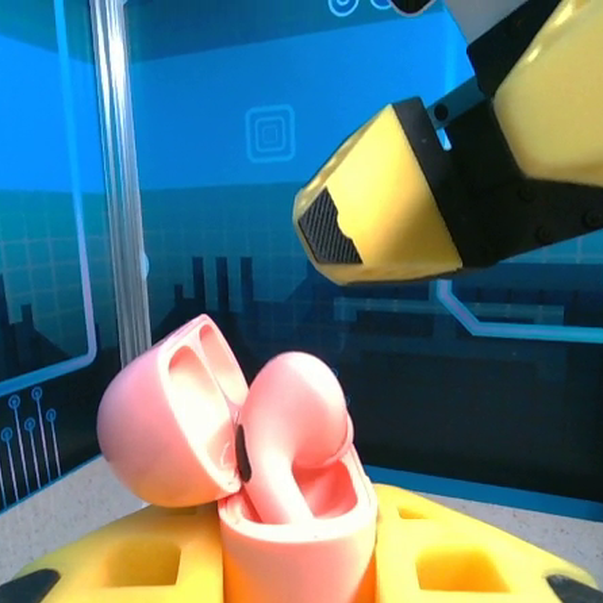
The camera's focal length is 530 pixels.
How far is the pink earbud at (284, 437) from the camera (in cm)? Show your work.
Actual size ≈ 1.4 cm
Endpoints: (239, 414), (332, 461)
Size in the image = √((332 - 239)² + (461 - 414)²) = 104 px
Depth = focal length · actual size / size in the image = 530 · 1.4 / 104 = 7.1 cm
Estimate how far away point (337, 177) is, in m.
0.147
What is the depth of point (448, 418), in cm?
72.0
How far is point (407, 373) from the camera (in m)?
0.731
